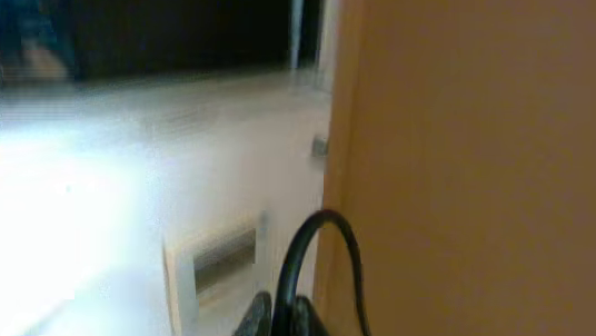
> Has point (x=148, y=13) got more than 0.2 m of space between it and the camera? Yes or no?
yes
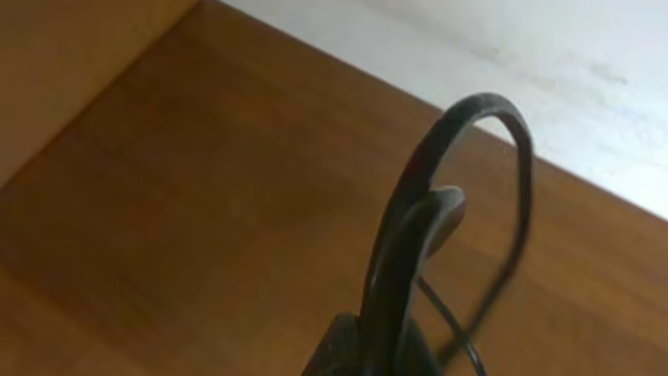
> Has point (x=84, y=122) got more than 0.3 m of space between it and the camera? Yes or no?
yes
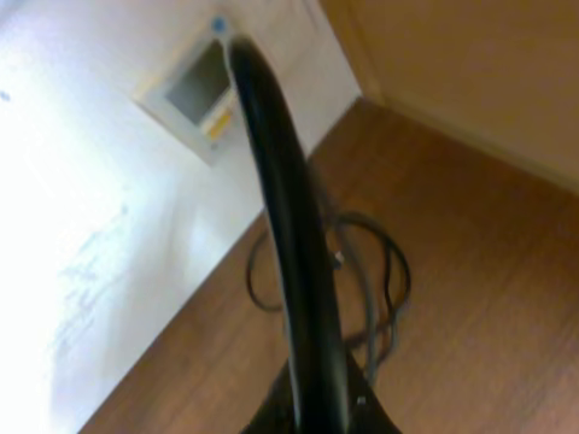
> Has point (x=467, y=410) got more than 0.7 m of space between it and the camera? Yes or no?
no
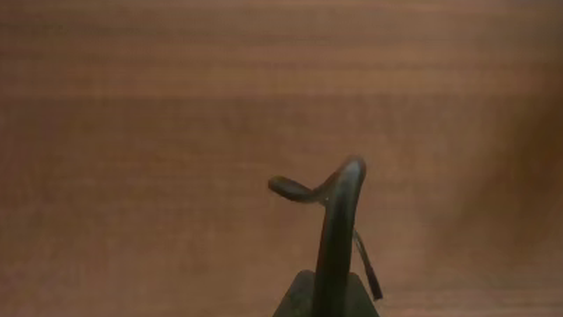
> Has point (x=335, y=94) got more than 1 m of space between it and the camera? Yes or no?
no
